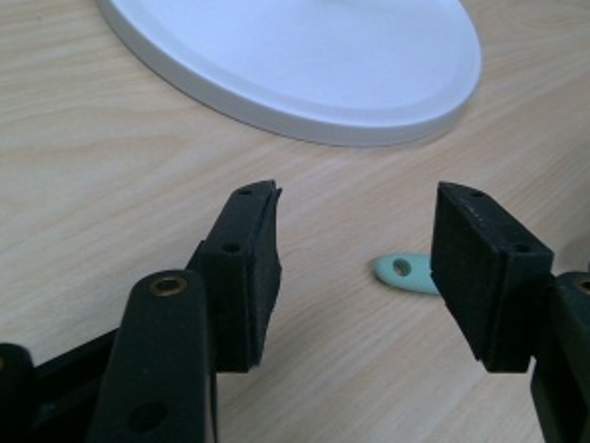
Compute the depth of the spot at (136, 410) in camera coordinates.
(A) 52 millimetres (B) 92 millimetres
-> A
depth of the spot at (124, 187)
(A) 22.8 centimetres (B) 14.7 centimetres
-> B
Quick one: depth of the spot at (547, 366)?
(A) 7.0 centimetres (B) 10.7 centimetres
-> A
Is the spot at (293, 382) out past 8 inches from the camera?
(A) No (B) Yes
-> A
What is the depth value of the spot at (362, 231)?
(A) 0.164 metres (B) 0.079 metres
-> A
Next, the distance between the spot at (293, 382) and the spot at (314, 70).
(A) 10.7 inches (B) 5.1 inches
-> B
